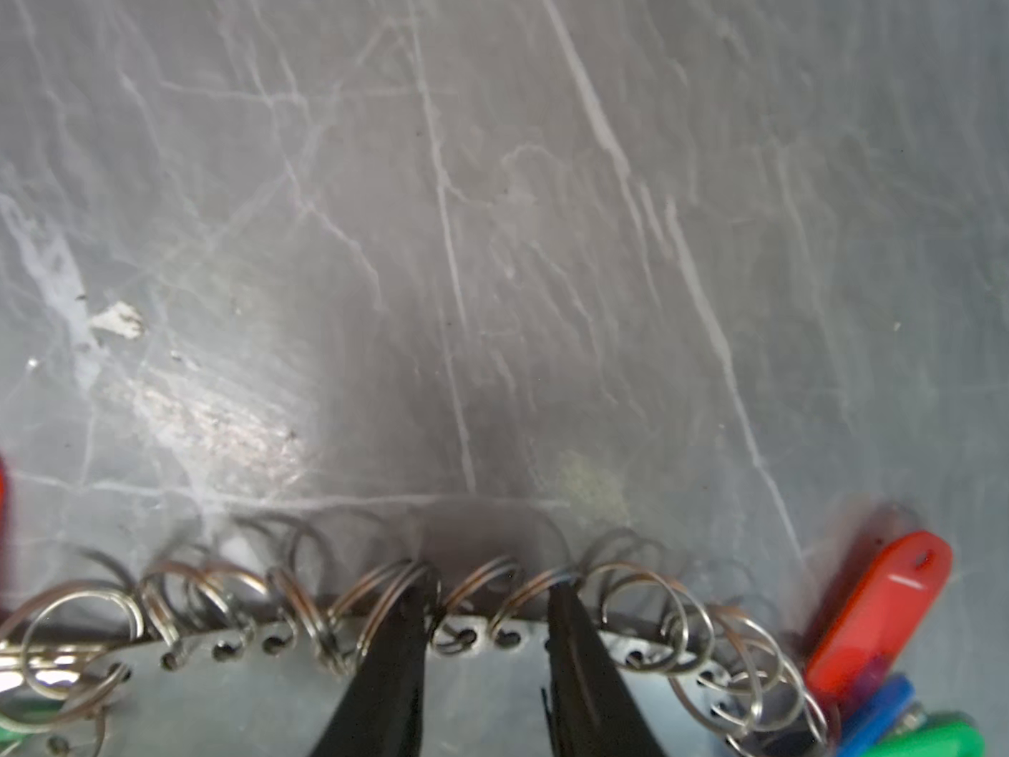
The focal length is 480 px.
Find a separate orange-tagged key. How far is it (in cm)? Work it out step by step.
Pixel: (897, 591)
Endpoints: (823, 704), (933, 534)
Size in pixels = √((933 - 823)² + (704 - 534)²) = 202 px
Physical size ≈ 4.6 cm
Distance from the camera = focal length × physical size / size in pixels = 480 × 4.6 / 202 = 10.9 cm
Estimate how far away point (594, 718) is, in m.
0.06
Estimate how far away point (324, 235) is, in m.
0.09
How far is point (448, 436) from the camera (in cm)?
9.6
